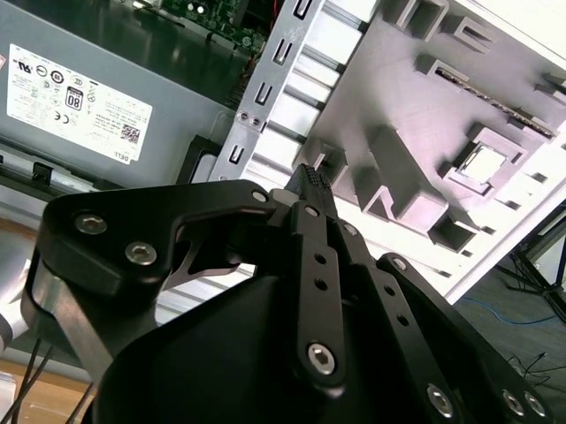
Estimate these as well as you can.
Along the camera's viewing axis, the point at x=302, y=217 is 116 mm out.
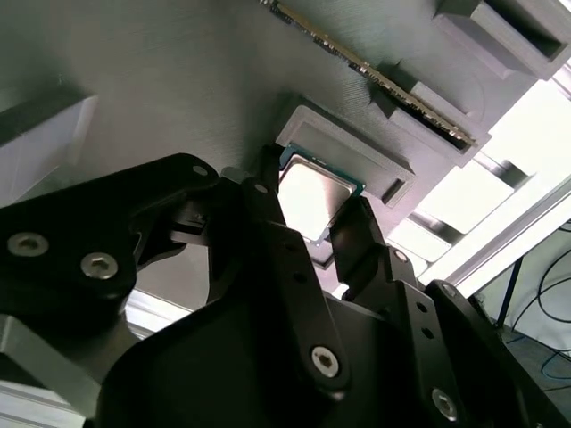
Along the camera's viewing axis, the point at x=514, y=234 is 183 mm out.
